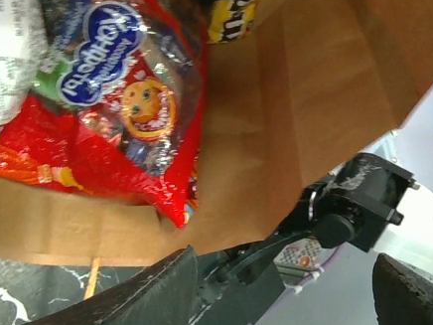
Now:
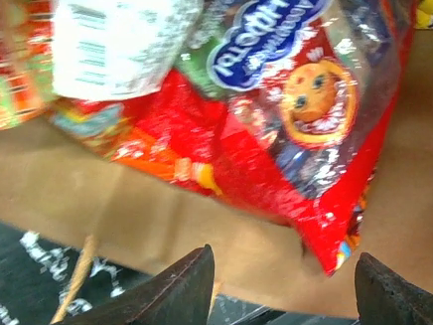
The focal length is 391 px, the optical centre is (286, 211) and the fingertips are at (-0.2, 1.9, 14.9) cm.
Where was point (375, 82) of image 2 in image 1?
[186, 91]
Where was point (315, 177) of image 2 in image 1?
[157, 160]
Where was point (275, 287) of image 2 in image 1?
[143, 251]
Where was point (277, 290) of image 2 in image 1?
[145, 253]
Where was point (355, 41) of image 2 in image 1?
[166, 64]
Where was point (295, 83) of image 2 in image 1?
[129, 97]
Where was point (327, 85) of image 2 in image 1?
[152, 96]
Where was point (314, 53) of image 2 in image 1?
[139, 74]
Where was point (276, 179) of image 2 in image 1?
[128, 167]
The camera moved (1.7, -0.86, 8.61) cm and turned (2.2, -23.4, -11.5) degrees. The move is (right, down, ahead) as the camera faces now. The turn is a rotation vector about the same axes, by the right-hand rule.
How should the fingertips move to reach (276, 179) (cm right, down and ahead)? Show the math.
Match in image 1: (128, 167)
Lens distortion: small
With the camera's turn undone = (128, 167) rotated by (-2.2, 23.4, 11.5) degrees = (304, 172)
Parallax in x = 304 - 276 = 28 px
Pixels from centre = 304 - 286 = 18 px
Depth = (focal length * move right - pixels from centre * move ahead) / parallax = (391 * 1.7 - 18 * 8.61) / 28 = (664.7 - 154.98) / 28 = 509.72 / 28 = 18.2 cm
Right of the camera = (x - centre x) * depth / focal length = (276 - 286) * 18.2 / 391 = -0.5 cm
Down from the camera = (y - centre y) * depth / focal length = (179 - 211) * 18.2 / 391 = -1.5 cm
Offset = (right, down, depth) - fingertips = (-0.5, -1.5, 18.2) - (-0.2, 1.9, 14.9) = (-0.3, -3.4, 3.3) cm
If I closed now, would that point be between the fingertips? no
